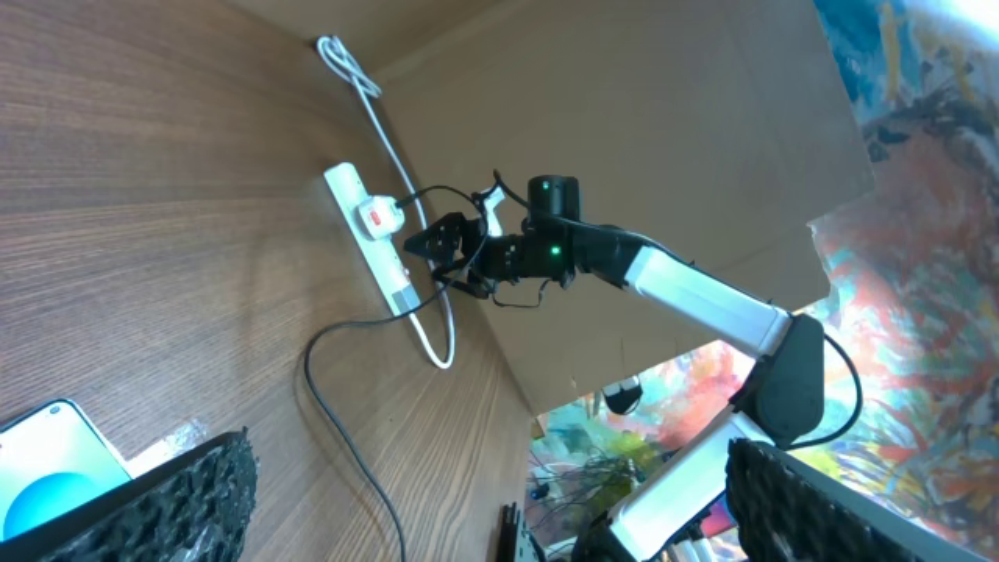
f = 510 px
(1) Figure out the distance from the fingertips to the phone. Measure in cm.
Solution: 23.8
